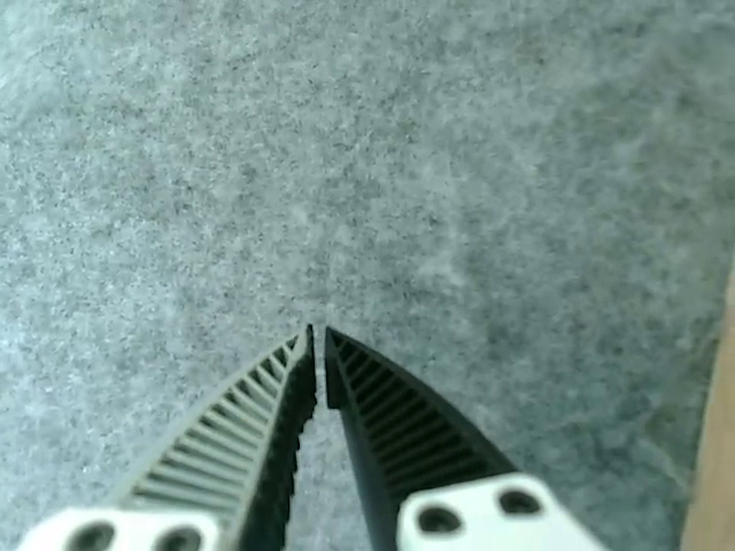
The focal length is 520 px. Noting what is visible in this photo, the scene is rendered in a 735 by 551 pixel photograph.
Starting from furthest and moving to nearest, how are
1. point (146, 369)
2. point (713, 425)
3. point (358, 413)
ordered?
1. point (146, 369)
2. point (713, 425)
3. point (358, 413)

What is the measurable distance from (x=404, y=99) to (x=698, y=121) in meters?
0.09

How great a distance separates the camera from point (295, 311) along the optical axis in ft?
0.54

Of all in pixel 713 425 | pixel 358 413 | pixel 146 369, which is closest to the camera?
pixel 358 413

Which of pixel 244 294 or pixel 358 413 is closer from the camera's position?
pixel 358 413

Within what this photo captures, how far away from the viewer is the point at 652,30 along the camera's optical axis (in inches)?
6.15

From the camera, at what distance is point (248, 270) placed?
167 millimetres

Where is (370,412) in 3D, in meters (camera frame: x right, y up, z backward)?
(0.001, -0.026, -0.101)

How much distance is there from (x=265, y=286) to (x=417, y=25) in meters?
0.10

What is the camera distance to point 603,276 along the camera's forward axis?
151 mm

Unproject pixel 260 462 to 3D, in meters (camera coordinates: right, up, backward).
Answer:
(-0.018, -0.031, -0.088)

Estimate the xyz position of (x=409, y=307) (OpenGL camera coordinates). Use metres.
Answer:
(0.013, -0.009, -0.158)

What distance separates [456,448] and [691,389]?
92mm

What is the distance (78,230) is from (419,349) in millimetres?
123

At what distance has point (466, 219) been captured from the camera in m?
0.16

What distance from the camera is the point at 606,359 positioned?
148 mm

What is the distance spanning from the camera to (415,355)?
15.6 cm

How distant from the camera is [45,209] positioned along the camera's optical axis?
0.595 ft

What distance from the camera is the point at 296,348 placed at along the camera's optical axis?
0.12 meters

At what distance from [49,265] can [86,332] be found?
0.03m

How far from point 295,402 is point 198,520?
39mm

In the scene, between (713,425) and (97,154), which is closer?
(713,425)
